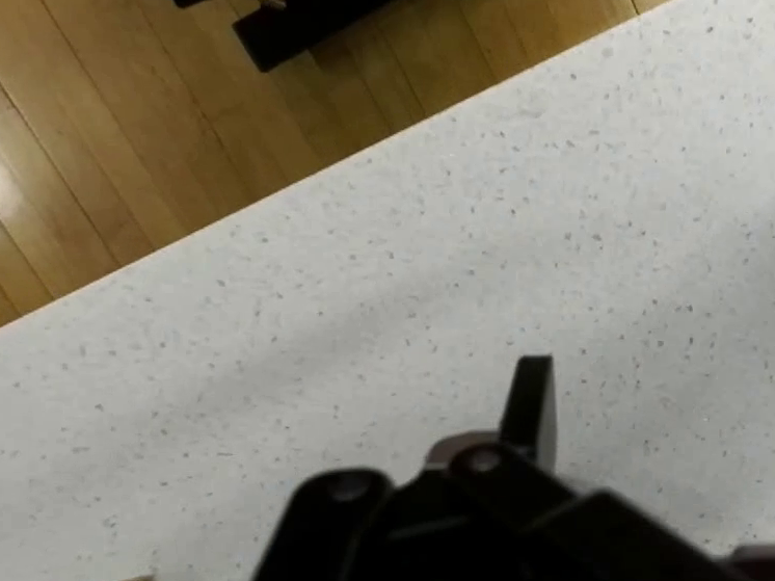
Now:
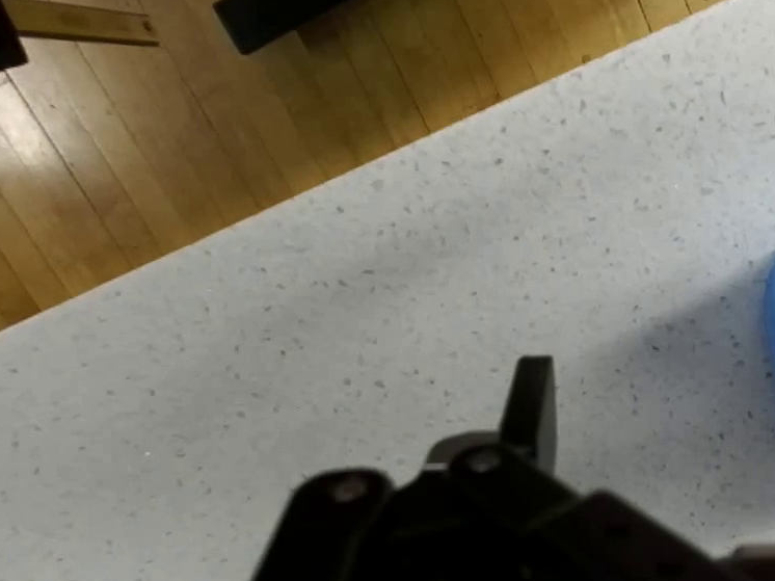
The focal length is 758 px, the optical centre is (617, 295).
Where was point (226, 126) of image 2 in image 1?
[238, 145]
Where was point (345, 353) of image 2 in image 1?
[568, 211]
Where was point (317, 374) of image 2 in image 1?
[542, 232]
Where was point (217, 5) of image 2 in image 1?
[236, 25]
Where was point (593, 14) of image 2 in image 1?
[596, 28]
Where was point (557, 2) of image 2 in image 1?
[561, 18]
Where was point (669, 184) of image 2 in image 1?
out of view
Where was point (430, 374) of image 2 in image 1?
[642, 227]
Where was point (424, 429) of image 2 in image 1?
[634, 280]
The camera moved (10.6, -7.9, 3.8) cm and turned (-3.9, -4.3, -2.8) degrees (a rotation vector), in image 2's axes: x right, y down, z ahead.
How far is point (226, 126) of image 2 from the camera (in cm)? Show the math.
Same point in image 1: (238, 145)
Lens distortion: small
With the camera's turn undone = (238, 145) rotated by (3.9, 4.3, 2.8) degrees = (310, 80)
Disparity in x = 310 - 226 = 84 px
Pixels from centre = 310 - 617 = -307 px
Depth = (focal length * move right - pixels from centre * move ahead) / disparity = (758 * 10.6 - (-307) * 3.8) / 84 = (8034.8 - (-1166.6)) / 84 = 9201.4 / 84 = 109.5 cm
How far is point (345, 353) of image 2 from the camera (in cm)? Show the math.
Same point in image 1: (568, 211)
Lens distortion: small
With the camera's turn undone = (568, 211) rotated by (3.9, 4.3, 2.8) degrees = (630, 158)
Disparity in x = 630 - 345 = 285 px
Pixels from centre = 630 - 617 = 13 px
Depth = (focal length * move right - pixels from centre * move ahead) / disparity = (758 * 10.6 - 13 * 3.8) / 285 = (8034.8 - 49.4) / 285 = 7985.4 / 285 = 28.0 cm
